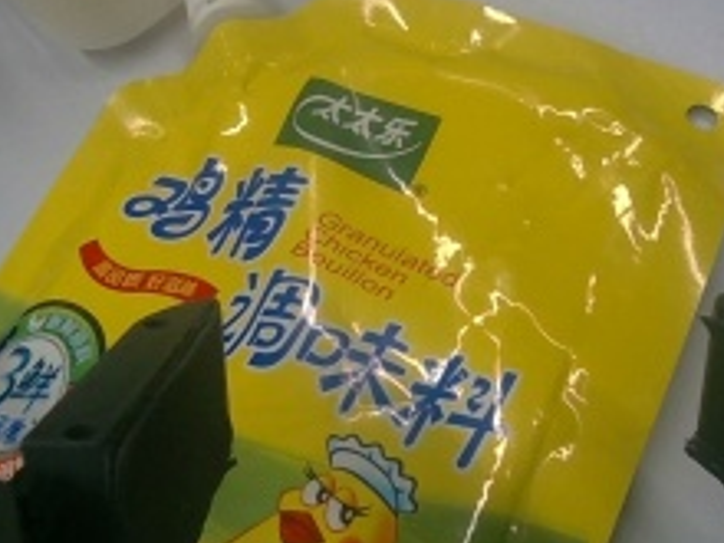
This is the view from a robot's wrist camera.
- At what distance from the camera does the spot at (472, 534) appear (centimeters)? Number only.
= 12
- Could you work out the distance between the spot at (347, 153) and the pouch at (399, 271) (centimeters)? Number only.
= 3
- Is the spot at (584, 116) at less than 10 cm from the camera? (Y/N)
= N.
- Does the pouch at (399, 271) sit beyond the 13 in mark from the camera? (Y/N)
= N.
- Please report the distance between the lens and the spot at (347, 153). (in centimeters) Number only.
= 15
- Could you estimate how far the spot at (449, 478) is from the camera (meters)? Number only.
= 0.12
